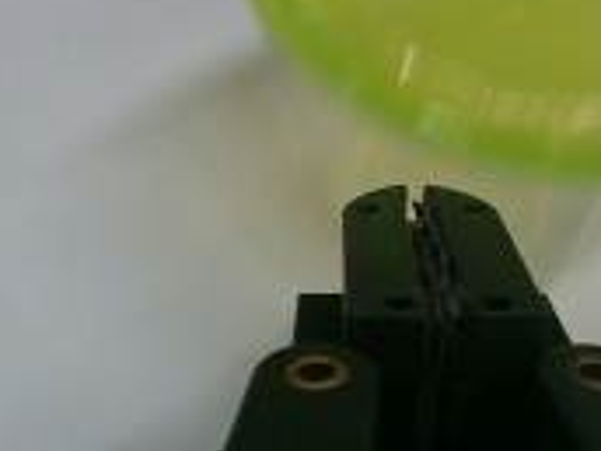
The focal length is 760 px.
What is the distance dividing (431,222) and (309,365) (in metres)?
0.034

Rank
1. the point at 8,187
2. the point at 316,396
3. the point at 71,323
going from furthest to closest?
the point at 8,187 → the point at 71,323 → the point at 316,396

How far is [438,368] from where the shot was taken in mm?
77

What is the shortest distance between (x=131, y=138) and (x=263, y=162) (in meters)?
0.034

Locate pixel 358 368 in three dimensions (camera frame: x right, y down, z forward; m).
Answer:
(0.005, 0.013, 0.070)

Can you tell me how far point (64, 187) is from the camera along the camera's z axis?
7.21 inches

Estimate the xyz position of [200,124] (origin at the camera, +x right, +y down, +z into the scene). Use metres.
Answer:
(-0.025, -0.026, 0.198)

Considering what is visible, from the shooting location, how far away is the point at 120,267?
170 mm

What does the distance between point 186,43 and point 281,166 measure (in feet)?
0.170

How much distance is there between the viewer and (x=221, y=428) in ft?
0.490

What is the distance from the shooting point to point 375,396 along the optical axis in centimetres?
6.7

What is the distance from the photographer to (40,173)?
0.607 feet

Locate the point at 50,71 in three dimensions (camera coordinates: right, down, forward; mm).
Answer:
(-66, -41, 206)

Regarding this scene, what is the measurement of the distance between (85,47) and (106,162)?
0.044m

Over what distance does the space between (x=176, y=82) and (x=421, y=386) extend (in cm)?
14.7

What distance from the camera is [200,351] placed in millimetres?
159

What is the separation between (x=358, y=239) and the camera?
0.093 m

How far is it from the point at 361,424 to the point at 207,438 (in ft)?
0.298

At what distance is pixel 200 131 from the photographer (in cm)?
19.6

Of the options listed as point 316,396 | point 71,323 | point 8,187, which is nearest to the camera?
point 316,396

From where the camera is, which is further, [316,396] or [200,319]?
[200,319]

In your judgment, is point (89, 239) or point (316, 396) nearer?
point (316, 396)

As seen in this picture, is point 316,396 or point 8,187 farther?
point 8,187
